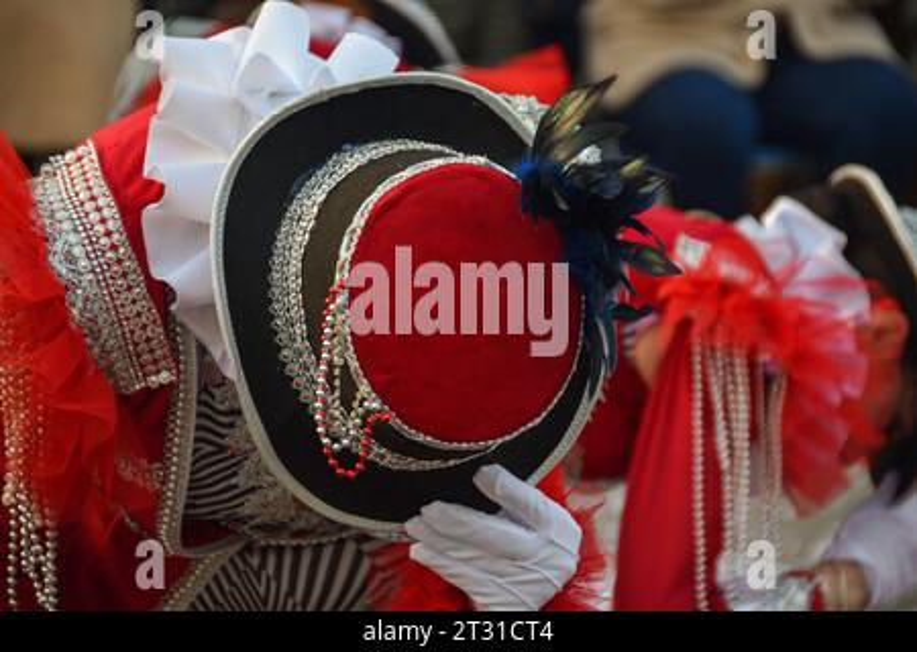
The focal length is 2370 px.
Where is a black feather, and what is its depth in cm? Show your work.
Position in the image: (594, 208)
Edge pixels: (569, 94), (614, 363)
Apparent span = √((614 − 569)² + (363 − 94)²) = 273 px
Real span ≈ 19.9 cm
Distance = focal length × real span ÷ apparent span = 2370 × 19.9 ÷ 273 = 172.8 cm
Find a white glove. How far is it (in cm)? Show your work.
Position in the image: (500, 545)
Edge pixels: (406, 530), (577, 555)
Apparent span = √((577 − 406)² + (555 − 530)²) = 173 px
Real span ≈ 13.7 cm
Distance = focal length × real span ÷ apparent span = 2370 × 13.7 ÷ 173 = 187.7 cm
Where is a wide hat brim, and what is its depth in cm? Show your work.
Position in the image: (249, 290)
Edge pixels: (335, 90), (384, 526)
Apparent span = √((384 − 335)² + (526 − 90)²) = 439 px
Real span ≈ 33.1 cm
Distance = focal length × real span ÷ apparent span = 2370 × 33.1 ÷ 439 = 178.7 cm
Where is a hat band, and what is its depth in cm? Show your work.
Position in the image: (294, 292)
Edge pixels: (318, 170), (343, 447)
Apparent span = √((343 − 318)² + (447 − 170)²) = 278 px
Real span ≈ 20.2 cm
Distance = focal length × real span ÷ apparent span = 2370 × 20.2 ÷ 278 = 172.2 cm
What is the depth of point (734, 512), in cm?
225.0
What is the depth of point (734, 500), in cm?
224.7
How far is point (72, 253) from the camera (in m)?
1.76
